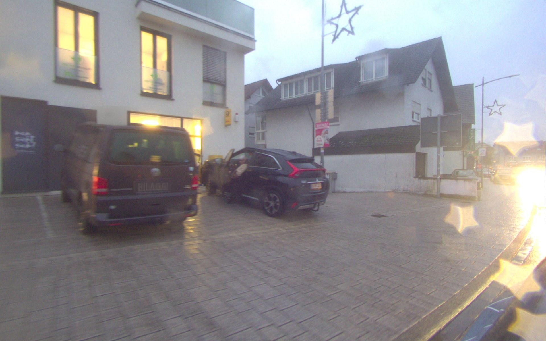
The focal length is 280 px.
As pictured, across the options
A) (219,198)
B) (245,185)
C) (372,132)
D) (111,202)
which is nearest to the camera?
(111,202)

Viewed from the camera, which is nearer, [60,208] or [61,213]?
[61,213]

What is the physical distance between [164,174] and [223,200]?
11.3 ft

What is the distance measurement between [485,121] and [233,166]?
23440 millimetres

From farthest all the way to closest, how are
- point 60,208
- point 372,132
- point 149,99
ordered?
point 372,132 → point 149,99 → point 60,208

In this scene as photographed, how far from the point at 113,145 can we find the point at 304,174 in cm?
447

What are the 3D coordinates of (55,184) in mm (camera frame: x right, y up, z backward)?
(-6641, -516, -8749)

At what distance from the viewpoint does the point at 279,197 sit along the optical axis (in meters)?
7.10

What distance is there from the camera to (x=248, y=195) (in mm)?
7772

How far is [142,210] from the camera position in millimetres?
4720

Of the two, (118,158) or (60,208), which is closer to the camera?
(118,158)

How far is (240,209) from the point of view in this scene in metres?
7.53

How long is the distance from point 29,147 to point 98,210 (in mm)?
6200

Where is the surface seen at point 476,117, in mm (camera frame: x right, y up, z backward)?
(22471, 5208, -30658)

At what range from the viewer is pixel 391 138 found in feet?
54.3

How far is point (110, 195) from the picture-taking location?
14.6 ft

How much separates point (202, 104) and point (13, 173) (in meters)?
6.53

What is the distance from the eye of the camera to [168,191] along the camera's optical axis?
4992 mm

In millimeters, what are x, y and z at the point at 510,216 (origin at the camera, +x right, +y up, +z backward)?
(7805, -1519, -9123)

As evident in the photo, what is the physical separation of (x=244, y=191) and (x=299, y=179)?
1737mm

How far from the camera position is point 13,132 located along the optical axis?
8.18m

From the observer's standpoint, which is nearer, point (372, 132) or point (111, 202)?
point (111, 202)

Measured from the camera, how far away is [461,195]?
1365cm
